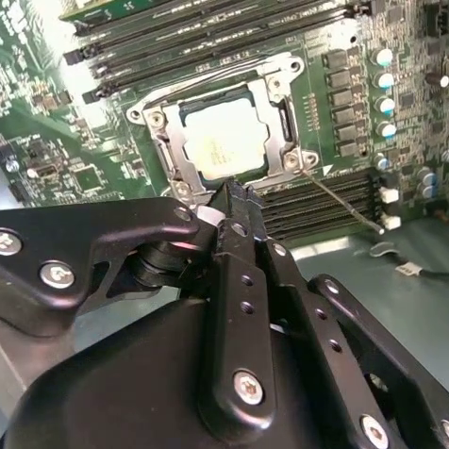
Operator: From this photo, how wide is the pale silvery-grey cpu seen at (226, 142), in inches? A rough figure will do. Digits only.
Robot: 2
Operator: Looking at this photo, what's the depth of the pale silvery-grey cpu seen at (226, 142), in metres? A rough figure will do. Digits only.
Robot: 0.22
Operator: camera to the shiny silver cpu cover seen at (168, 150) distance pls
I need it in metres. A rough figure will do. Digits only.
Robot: 0.22
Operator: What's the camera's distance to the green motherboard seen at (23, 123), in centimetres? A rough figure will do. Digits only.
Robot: 22
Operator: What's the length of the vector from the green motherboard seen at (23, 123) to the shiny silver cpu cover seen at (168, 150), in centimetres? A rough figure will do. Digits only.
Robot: 9
